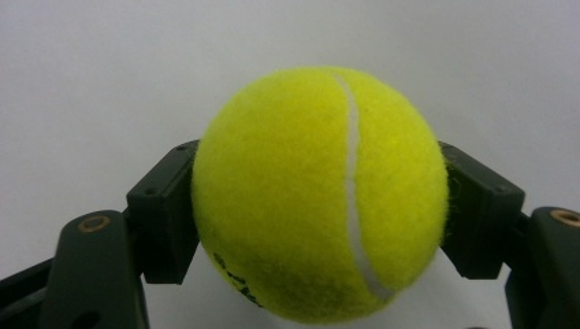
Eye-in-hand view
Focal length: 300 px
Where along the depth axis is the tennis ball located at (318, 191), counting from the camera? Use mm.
61 millimeters
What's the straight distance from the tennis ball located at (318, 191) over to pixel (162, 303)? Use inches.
4.4 inches
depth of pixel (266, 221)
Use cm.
6.3 centimeters
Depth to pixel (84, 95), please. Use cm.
13.9 centimeters
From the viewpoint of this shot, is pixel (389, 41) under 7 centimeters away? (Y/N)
N
